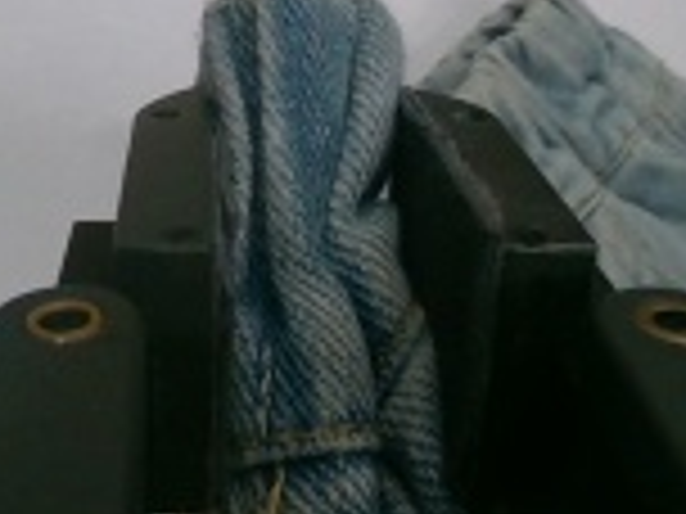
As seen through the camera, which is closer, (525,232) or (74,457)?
(74,457)

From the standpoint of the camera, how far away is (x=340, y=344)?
0.096 m

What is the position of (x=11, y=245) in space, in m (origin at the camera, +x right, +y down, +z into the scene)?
(-0.072, -0.002, 0.207)

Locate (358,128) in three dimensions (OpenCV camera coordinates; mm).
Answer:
(1, -15, 110)

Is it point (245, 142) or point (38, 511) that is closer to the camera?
point (38, 511)

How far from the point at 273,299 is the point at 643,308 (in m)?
0.035

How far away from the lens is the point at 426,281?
0.098 meters

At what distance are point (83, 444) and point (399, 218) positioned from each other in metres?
0.055

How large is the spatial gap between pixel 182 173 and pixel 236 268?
0.042 ft

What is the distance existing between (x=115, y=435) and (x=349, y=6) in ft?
0.248

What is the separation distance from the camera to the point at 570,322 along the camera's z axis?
0.084 m

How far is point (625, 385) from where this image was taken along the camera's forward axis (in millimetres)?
73

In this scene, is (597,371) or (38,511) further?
(597,371)

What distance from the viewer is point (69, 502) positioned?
0.056 m

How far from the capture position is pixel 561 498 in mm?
85

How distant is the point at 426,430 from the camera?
0.309ft

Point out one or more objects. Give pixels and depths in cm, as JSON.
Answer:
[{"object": "waistband", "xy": [300, 205], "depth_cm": 10.1}]

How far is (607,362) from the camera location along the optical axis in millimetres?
76
